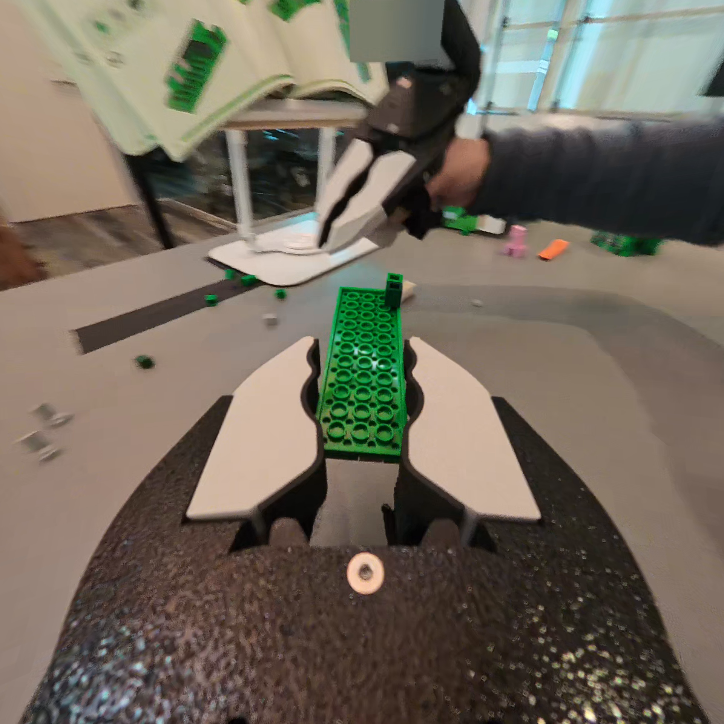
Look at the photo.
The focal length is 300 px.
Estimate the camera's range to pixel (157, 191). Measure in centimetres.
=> 318.3 centimetres.
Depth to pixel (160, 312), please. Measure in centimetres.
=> 31.4 centimetres.
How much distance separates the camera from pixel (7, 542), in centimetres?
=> 15.0 centimetres.
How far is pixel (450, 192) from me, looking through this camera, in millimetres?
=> 265 millimetres.
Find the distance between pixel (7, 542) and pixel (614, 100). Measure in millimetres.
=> 4737 millimetres.
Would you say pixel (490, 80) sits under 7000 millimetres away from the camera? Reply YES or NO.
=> YES.
